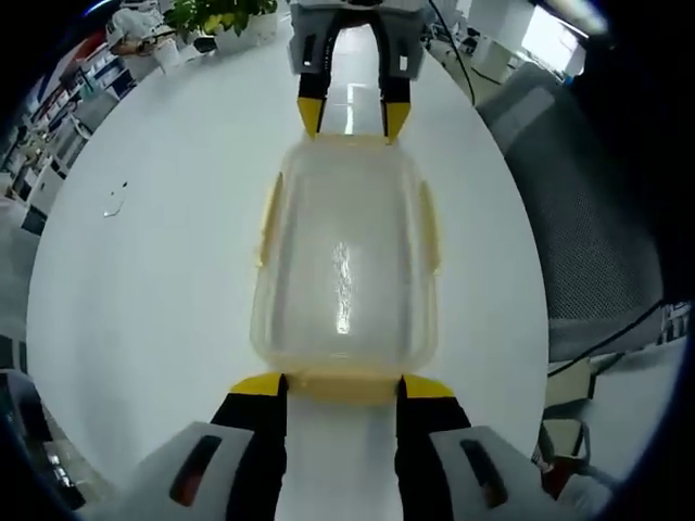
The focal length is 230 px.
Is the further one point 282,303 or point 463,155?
point 463,155

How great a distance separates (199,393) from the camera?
153 mm

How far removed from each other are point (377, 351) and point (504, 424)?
0.170m

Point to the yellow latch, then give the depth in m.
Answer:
(344,384), 0.107 m

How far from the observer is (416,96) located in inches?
11.43

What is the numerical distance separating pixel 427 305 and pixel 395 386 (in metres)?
0.098

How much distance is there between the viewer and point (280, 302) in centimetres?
18.3

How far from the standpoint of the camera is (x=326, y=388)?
0.350 feet

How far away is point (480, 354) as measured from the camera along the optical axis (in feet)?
0.567

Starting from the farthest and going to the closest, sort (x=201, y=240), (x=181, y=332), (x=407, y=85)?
(x=201, y=240), (x=181, y=332), (x=407, y=85)

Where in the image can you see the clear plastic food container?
[344, 261]

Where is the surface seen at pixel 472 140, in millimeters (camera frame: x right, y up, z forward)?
(188, 188, 261)

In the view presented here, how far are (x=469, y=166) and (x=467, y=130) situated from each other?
3.54 inches

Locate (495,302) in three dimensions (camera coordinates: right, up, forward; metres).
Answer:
(0.147, -0.033, 0.188)

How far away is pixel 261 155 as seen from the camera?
0.758 ft

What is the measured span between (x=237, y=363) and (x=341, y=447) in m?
0.112

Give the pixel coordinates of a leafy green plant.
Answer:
[213,15]

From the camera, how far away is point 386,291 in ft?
0.590

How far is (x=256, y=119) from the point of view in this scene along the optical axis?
25.4cm

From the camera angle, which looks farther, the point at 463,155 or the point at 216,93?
the point at 216,93
